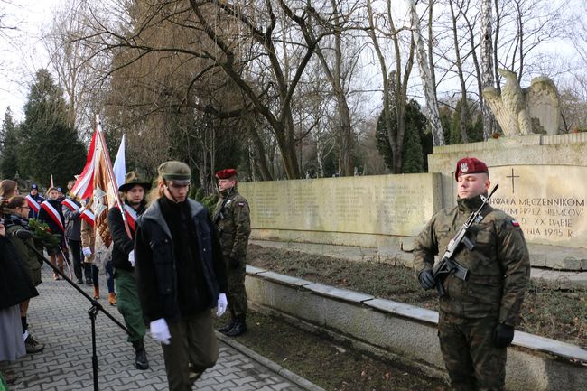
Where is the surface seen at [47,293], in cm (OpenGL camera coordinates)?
(-478, -189, -881)

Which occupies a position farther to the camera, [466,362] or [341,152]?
[341,152]

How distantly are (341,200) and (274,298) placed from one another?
4.50 meters

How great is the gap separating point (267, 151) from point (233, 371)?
27.2 meters

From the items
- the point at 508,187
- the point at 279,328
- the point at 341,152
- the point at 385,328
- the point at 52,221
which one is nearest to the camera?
the point at 385,328

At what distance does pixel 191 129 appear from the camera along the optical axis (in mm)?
19172

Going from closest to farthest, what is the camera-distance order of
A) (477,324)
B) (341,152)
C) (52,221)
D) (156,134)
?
(477,324) → (52,221) → (156,134) → (341,152)

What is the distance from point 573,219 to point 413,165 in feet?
71.2

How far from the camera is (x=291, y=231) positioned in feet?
38.2

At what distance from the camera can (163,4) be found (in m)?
9.71

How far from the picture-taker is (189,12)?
432 inches

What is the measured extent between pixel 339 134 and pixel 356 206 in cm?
1899

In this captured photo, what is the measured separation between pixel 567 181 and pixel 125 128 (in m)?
10.6

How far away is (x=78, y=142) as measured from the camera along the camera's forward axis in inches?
1358

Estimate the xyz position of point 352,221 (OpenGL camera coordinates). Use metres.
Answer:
(1.32, -0.58, -10.12)

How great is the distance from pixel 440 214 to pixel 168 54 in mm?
9722

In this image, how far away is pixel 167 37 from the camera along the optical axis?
10.8 meters

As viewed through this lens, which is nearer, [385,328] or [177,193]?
[177,193]

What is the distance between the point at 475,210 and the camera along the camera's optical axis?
3098mm

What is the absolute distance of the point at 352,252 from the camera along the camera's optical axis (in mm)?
8945

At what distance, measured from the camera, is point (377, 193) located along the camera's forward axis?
9.59 meters

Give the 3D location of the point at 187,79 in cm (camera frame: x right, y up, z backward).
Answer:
(-297, 324, -1271)

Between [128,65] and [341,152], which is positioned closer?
[128,65]
